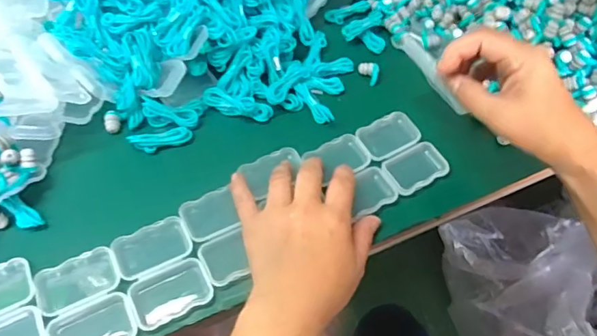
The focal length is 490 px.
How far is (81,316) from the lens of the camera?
0.354m

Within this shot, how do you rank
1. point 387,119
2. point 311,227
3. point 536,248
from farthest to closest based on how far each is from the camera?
point 536,248, point 387,119, point 311,227

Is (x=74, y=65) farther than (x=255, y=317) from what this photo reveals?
Yes

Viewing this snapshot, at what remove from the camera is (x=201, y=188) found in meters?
0.471

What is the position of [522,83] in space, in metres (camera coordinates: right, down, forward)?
(0.158, -0.060, 0.342)

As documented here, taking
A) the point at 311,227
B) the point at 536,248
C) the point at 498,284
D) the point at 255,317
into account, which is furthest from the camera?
the point at 498,284

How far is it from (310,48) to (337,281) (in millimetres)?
264

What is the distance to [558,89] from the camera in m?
0.344

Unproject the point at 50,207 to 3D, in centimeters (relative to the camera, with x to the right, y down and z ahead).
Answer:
(-20.3, 3.2, 41.1)

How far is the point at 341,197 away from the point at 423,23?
261 mm

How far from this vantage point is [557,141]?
342 millimetres

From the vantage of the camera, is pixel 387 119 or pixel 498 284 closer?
pixel 387 119

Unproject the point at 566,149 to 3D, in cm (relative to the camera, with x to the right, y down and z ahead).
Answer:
(18.8, -1.3, 34.0)

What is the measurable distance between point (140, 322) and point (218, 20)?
27.0cm

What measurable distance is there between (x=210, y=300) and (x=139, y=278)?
0.054 m

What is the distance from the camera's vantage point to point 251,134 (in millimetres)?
475

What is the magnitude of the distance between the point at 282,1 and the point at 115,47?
165 mm

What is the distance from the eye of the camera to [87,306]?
1.166 feet

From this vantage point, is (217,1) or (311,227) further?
(217,1)

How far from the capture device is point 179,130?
43.9 cm

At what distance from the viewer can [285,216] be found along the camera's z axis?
35.3cm

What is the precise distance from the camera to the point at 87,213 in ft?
1.394

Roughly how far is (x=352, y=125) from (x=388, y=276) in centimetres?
81.8
